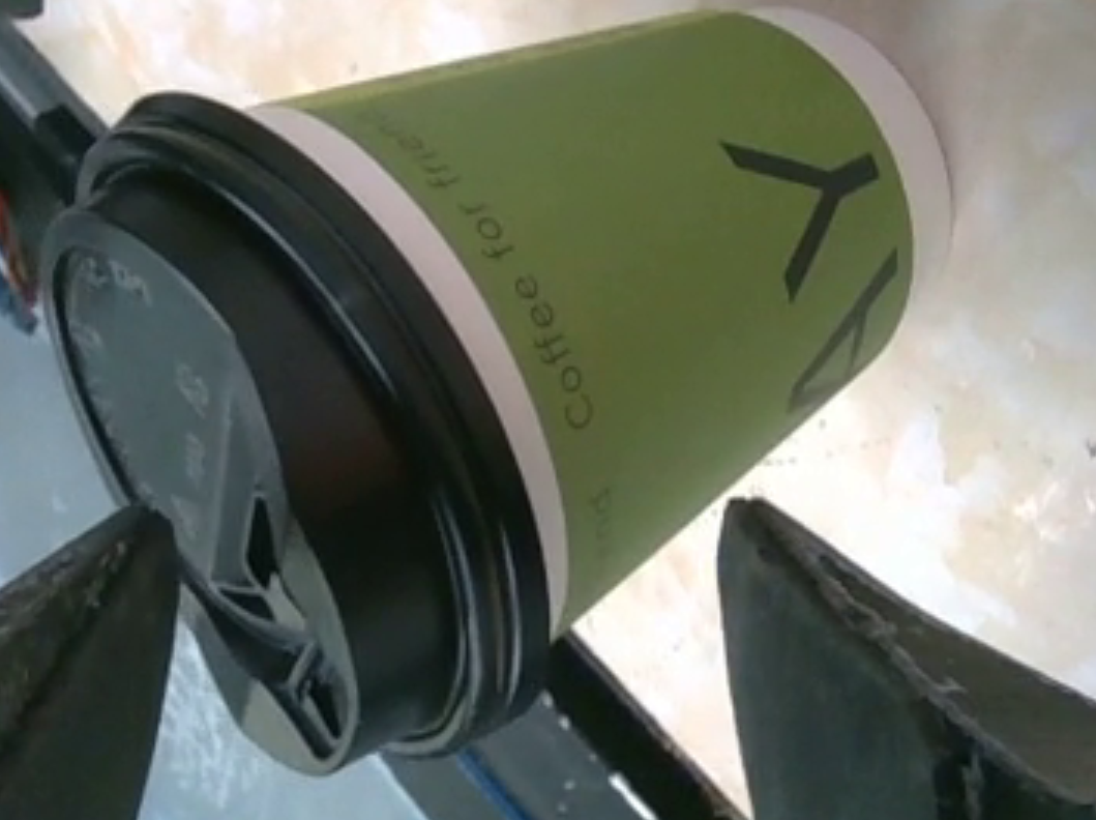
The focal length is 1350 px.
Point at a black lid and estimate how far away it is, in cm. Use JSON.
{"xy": [274, 386], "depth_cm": 14.2}
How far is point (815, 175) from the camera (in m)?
0.185
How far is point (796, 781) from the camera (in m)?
0.115
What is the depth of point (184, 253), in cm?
14.8
